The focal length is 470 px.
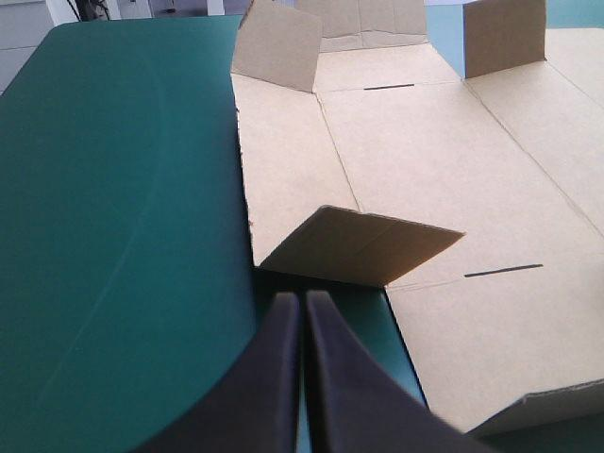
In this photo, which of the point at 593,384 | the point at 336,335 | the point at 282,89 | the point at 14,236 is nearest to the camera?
the point at 336,335

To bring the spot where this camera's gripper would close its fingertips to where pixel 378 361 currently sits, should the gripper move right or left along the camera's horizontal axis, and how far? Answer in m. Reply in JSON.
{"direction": "right", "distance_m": 0.049}

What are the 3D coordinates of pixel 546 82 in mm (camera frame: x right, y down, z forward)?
(288, -140, 547)

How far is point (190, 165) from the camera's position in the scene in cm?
44.5

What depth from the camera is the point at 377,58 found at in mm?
603

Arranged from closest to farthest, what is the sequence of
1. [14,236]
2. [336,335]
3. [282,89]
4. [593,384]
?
[336,335] → [593,384] → [14,236] → [282,89]

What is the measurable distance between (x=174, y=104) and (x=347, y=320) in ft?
1.106

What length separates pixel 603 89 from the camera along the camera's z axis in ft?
1.748

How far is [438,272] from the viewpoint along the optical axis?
34.3 centimetres

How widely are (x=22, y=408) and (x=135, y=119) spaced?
315mm

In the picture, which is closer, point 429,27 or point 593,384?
point 593,384

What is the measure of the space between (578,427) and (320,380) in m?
0.254

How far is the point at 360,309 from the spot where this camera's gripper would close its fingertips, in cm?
20.8

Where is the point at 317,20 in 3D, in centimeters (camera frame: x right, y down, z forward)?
(2.1, -20.3, 52.1)

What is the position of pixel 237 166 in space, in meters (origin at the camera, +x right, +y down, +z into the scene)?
(-0.058, -0.035, 0.442)

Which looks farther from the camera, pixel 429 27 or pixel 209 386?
pixel 429 27

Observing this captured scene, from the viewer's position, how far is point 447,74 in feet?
1.868

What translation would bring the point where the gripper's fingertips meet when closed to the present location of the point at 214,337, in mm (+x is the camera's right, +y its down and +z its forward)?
(-56, 57, 187)

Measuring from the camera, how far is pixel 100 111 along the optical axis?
52.1 cm

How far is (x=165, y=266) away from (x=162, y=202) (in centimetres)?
7.5

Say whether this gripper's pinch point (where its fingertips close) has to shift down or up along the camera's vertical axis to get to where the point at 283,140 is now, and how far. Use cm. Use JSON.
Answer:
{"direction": "up", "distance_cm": 9.3}

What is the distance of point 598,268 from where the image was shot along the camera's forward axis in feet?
1.120

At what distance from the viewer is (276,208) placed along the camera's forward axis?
14.19 inches

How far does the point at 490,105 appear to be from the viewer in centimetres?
51.4

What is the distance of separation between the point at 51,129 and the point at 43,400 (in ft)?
1.021
